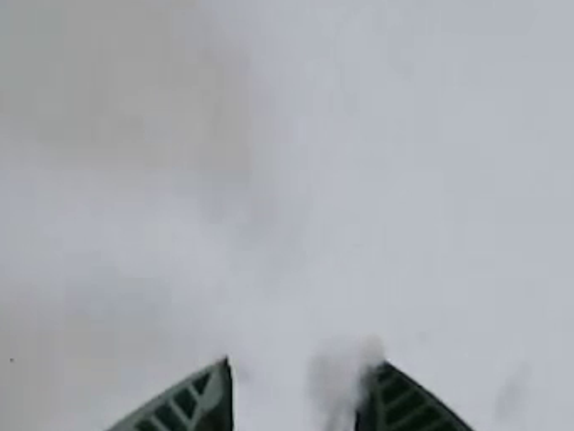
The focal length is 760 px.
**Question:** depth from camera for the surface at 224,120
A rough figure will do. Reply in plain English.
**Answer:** The distance between the lens and the surface at 224,120 is 16 centimetres.

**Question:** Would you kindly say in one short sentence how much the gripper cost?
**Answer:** I'm sorry, but I can't tell its price from the photo.

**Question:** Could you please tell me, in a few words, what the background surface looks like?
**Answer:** A plain, pale greyish-white surface

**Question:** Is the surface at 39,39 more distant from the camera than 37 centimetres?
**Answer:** no

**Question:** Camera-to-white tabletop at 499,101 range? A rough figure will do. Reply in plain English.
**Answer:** In this image, the depth of the white tabletop at 499,101 is roughly 17 centimetres.

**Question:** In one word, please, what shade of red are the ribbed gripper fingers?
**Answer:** Green

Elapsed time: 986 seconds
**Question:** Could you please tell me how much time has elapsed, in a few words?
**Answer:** 986 seconds

